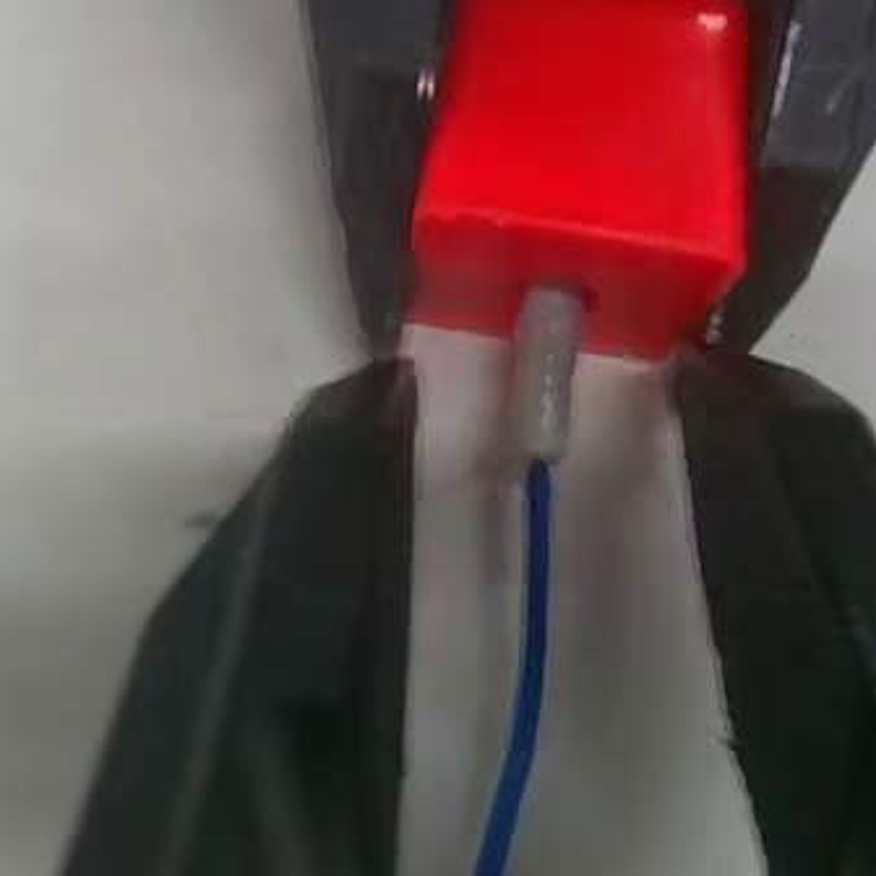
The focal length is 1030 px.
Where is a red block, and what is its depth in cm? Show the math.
Location: (587, 160)
Opposite edges: (432, 135), (744, 186)
Apparent size = √((744 − 432)² + (186 − 135)²) = 316 px
Physical size ≈ 2.8 cm
Distance = focal length × physical size / apparent size = 1030 × 2.8 / 316 = 9.1 cm
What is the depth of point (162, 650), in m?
0.063
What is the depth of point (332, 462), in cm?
7.2
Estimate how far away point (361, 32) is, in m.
0.089
